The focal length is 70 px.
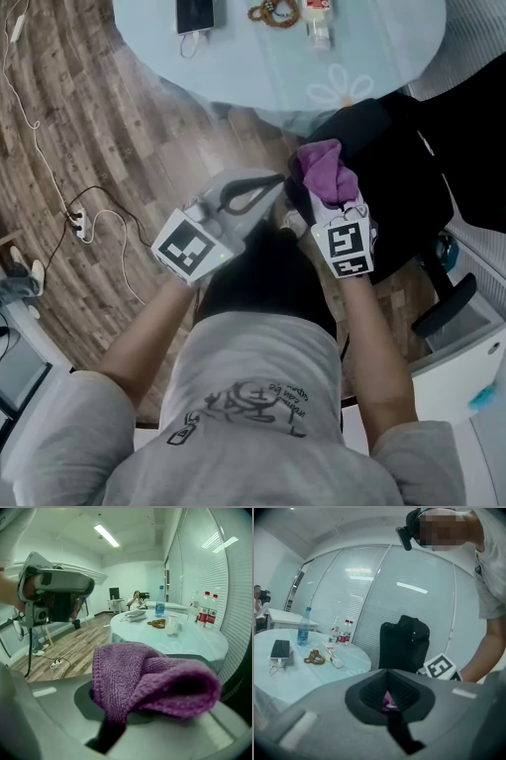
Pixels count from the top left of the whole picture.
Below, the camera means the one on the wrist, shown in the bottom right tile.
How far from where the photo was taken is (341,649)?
1.771 ft

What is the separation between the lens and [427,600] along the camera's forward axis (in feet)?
2.448

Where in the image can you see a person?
(254, 604)

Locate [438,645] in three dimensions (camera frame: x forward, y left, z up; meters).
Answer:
(0.727, -0.689, -0.133)

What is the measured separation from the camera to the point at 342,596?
0.922m

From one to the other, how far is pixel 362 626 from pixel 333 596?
694mm

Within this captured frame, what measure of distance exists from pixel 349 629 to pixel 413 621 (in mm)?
593

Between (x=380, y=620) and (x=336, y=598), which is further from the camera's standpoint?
(x=336, y=598)

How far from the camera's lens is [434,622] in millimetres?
736

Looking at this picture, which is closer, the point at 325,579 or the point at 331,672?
the point at 331,672

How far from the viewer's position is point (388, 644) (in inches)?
23.12

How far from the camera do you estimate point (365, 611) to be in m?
0.866

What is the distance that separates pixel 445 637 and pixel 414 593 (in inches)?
25.61

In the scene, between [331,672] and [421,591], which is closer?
[331,672]

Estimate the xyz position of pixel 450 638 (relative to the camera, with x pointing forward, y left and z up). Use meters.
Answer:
(0.670, -0.831, -0.052)

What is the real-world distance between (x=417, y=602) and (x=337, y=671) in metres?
0.947

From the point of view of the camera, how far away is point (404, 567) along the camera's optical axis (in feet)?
2.576

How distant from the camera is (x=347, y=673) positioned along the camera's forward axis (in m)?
0.302
